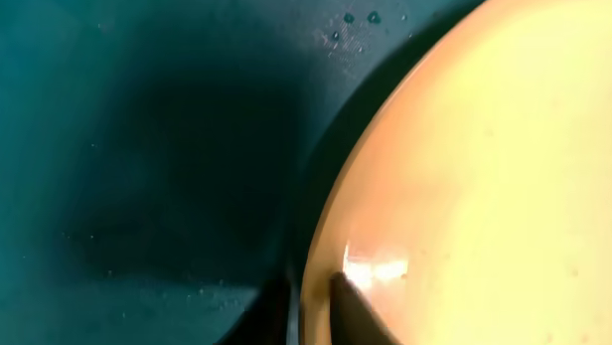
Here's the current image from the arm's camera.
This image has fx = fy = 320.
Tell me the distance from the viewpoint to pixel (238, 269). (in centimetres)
The depth is 9.8 centimetres.
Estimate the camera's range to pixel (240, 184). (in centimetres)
Somewhere near 9.1 centimetres.
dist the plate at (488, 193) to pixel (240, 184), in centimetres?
Estimated: 7.6 centimetres.
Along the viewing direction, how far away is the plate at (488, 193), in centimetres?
Approximately 10.0 centimetres.
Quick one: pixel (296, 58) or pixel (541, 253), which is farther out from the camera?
Farther: pixel (541, 253)
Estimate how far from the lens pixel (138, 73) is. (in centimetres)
8.1 centimetres from the camera.
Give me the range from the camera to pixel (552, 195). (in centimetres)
It's about 10.4 centimetres away.
